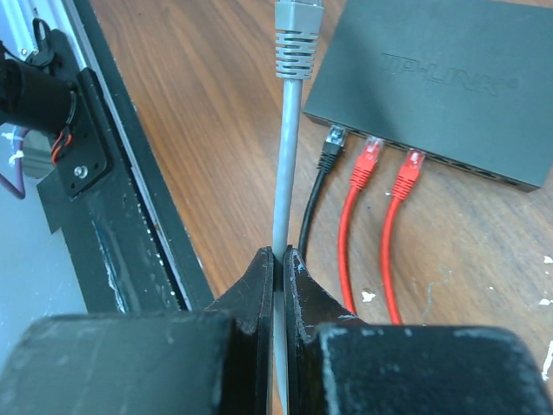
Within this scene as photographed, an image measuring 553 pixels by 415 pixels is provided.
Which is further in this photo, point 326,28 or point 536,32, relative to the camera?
point 326,28

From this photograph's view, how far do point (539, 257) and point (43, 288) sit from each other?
47.4 centimetres

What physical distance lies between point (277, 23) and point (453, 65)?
0.160 m

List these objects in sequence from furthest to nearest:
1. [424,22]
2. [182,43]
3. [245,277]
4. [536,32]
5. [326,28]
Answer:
[182,43] > [326,28] > [424,22] > [536,32] > [245,277]

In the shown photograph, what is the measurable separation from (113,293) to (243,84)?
243 millimetres

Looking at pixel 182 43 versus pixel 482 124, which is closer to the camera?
pixel 482 124

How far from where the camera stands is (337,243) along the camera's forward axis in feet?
0.836

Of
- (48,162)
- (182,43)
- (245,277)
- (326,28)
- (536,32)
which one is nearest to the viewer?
(245,277)

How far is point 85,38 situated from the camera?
0.405m

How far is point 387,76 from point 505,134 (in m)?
0.082

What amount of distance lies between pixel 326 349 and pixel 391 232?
0.225 metres

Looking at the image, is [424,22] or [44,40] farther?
[44,40]

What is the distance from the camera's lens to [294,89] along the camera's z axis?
4.44 inches

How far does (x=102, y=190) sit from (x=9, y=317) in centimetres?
20.7

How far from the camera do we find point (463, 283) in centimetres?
22.3

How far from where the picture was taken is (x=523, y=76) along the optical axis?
197 mm

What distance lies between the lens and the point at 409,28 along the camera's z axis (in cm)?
22.6

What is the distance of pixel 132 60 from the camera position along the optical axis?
14.54 inches

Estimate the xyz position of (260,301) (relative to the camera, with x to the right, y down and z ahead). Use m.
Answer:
(-0.004, 0.024, 0.089)

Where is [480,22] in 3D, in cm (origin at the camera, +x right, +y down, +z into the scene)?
(12.6, -11.5, 20.8)

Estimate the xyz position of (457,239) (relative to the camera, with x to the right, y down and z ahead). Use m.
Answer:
(0.122, 0.022, 0.227)

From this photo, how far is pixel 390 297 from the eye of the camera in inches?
9.38

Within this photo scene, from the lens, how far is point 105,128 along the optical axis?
0.369 metres
